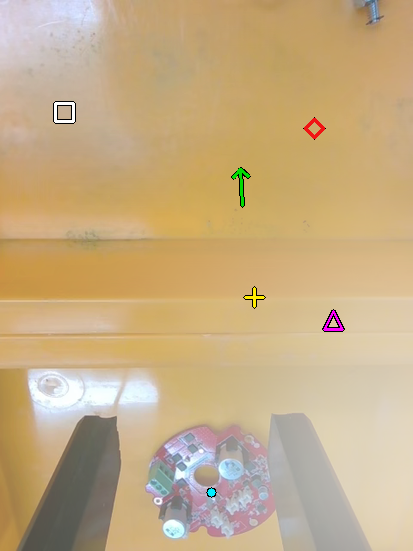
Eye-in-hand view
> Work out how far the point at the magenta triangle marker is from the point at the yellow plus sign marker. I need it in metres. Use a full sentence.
Taking depth into account, the point at the magenta triangle marker and the point at the yellow plus sign marker are 0.032 metres apart.
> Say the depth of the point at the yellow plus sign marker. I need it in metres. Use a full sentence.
The point at the yellow plus sign marker sits 0.127 metres from the camera.
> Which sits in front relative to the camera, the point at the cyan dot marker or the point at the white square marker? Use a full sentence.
The nearer to the camera, of the point at the cyan dot marker and the point at the white square marker, is the point at the white square marker.
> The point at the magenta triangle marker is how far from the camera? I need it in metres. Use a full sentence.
Along the camera's viewing axis, the point at the magenta triangle marker is 0.130 metres out.
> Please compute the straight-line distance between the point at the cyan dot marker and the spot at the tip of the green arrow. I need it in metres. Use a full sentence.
The 3D distance between the point at the cyan dot marker and the spot at the tip of the green arrow comes to 0.215 metres.
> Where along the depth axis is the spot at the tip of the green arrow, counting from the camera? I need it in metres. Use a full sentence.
Seen from the camera, the spot at the tip of the green arrow lies at a depth of 0.171 metres.
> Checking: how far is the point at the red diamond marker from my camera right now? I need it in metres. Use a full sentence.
The depth at the point at the red diamond marker is 0.165 metres.
